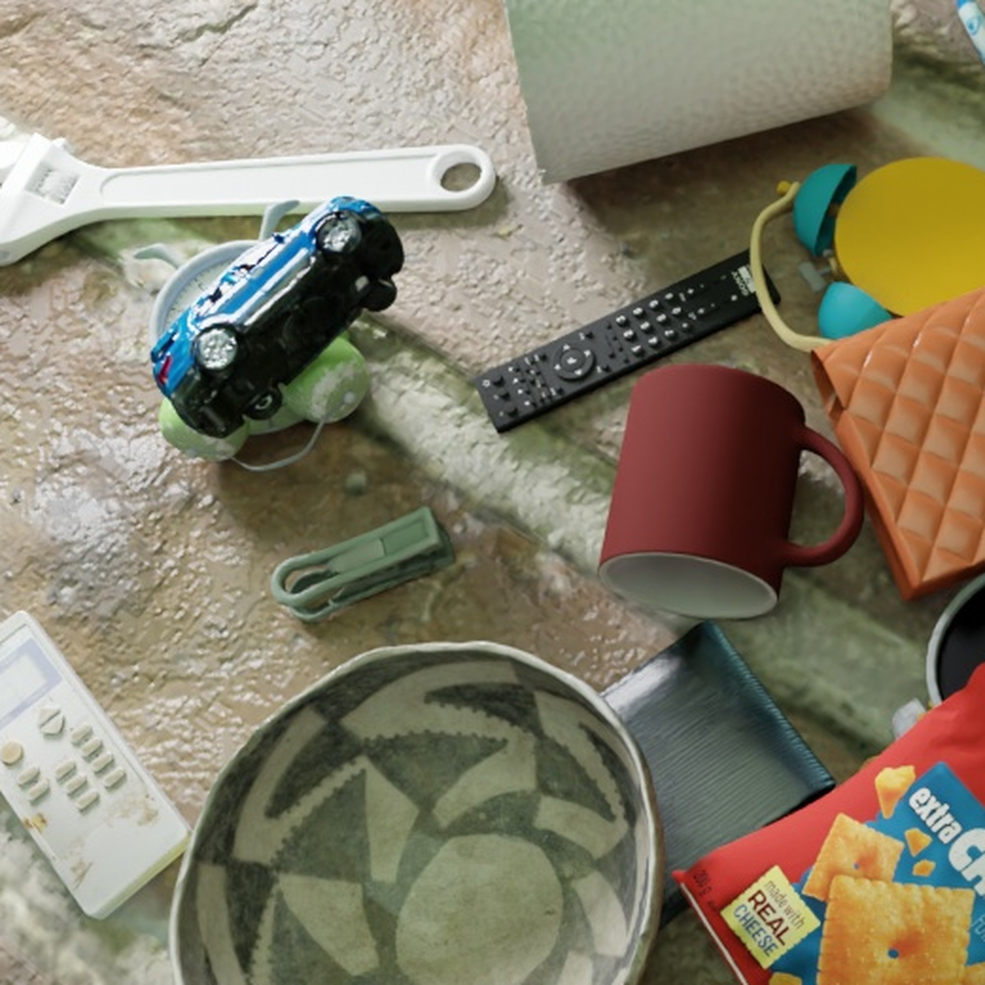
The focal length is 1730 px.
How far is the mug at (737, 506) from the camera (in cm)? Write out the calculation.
Edge pixels: (608, 503), (865, 503)
Physical size ≈ 10.3 cm
Size in the image = 865 - 608 = 257 px
Distance from the camera = focal length · physical size / size in the image = 1730 · 10.3 / 257 = 69.3 cm
